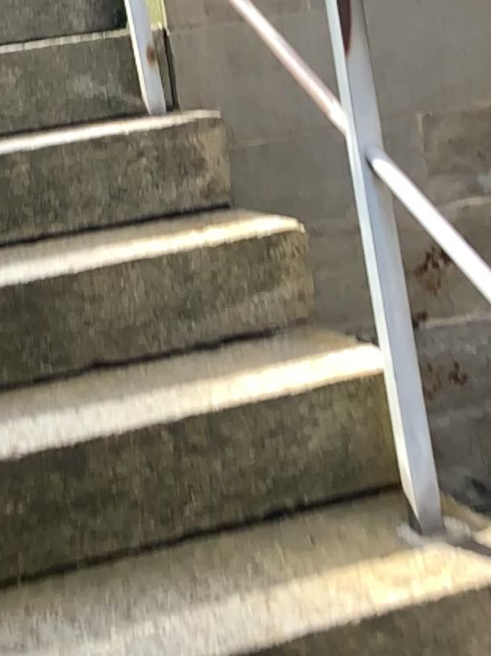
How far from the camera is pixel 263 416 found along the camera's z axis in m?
1.73

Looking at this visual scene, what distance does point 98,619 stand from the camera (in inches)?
59.1

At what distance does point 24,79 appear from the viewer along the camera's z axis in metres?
2.52

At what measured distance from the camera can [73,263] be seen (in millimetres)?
1985

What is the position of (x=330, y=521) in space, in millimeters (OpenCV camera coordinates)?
(112, 255, 1758)

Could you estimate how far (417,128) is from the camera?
108 inches

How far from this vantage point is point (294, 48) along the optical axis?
2.60 m

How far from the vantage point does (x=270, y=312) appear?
6.75 feet

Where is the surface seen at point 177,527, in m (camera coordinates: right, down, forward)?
(-0.09, 0.26, 1.70)

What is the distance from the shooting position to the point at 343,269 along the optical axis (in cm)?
265

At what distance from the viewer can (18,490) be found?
1.62 meters

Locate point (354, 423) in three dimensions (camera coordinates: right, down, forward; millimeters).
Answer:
(147, 128, 1784)
